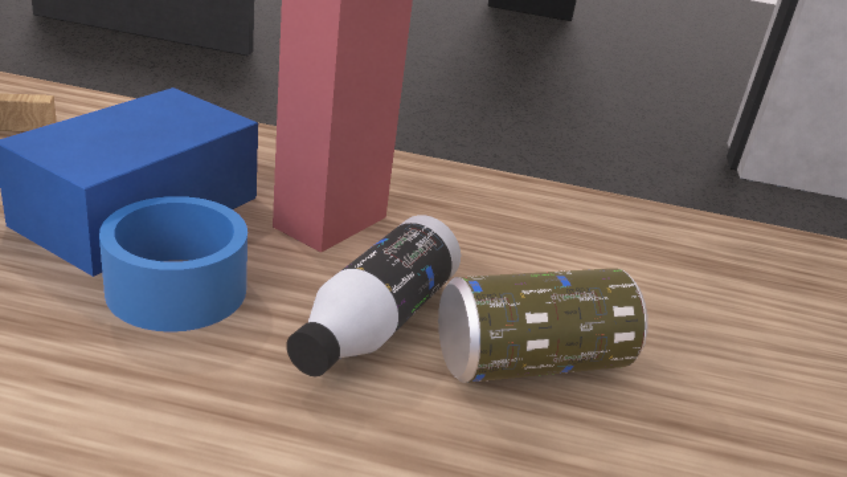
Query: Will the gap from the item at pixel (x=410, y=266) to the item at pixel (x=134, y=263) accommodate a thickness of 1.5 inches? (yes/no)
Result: yes
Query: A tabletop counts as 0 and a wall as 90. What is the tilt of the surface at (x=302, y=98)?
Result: about 90°
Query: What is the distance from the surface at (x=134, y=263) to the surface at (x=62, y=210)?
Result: about 3.5 inches
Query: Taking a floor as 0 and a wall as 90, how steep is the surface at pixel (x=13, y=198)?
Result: about 90°
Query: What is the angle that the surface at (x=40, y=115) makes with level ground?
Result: about 90°
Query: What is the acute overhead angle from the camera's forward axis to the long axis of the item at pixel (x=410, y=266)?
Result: about 24°
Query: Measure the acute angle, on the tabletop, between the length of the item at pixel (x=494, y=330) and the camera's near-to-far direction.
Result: about 69°
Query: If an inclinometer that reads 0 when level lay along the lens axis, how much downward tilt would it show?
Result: about 31°
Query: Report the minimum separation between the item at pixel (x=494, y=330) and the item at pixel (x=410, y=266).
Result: about 0.6 inches
